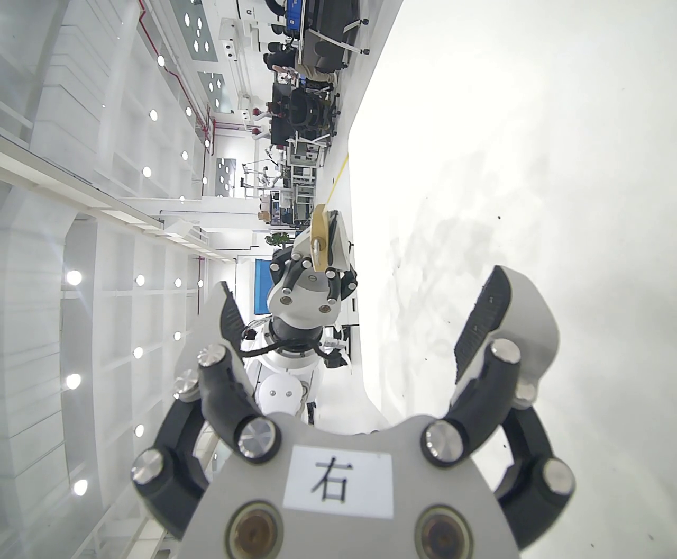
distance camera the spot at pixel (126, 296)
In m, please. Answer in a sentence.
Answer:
As far as I can tell, the spot at pixel (126, 296) is 3.81 metres from the camera.
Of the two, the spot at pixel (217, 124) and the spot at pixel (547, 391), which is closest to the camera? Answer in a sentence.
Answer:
In the depth comparison of the spot at pixel (217, 124) and the spot at pixel (547, 391), the closer one is the spot at pixel (547, 391).
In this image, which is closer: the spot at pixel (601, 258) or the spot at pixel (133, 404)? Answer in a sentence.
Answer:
Looking at the spot at pixel (601, 258) and the spot at pixel (133, 404), what sits nearer the lens is the spot at pixel (601, 258).
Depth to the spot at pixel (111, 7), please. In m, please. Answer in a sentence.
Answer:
The distance between the lens and the spot at pixel (111, 7) is 2.93 metres.
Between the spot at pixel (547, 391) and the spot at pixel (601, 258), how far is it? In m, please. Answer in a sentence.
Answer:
The actual distance between the spot at pixel (601, 258) and the spot at pixel (547, 391) is close to 0.09 metres.
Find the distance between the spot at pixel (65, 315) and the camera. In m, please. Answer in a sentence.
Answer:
As far as I can tell, the spot at pixel (65, 315) is 2.75 metres from the camera.
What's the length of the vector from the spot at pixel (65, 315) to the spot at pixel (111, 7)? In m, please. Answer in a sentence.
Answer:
A string stretched from the spot at pixel (65, 315) to the spot at pixel (111, 7) would measure 4.04 metres.
